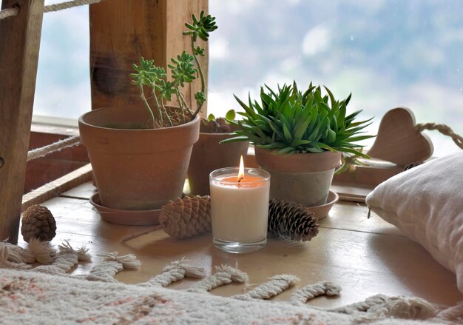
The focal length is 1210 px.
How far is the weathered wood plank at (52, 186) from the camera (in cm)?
177.6
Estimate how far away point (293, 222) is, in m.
1.563
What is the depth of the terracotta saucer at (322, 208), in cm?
165.6
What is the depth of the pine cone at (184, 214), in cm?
158.0
